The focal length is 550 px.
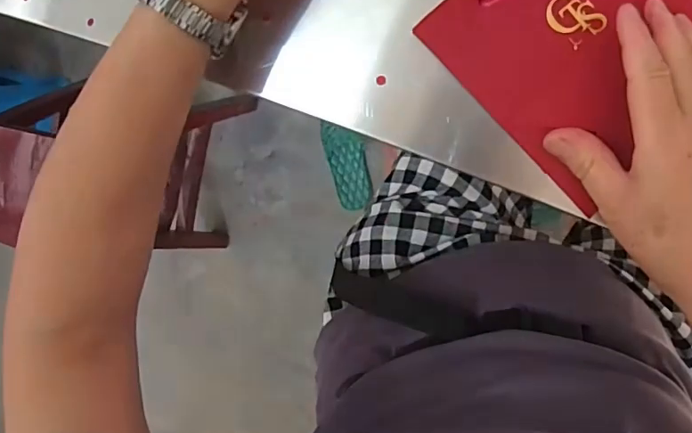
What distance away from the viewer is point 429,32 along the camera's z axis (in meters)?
0.269

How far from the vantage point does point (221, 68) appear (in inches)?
12.38

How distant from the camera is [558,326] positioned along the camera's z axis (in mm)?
327

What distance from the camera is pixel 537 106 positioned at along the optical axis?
269 mm
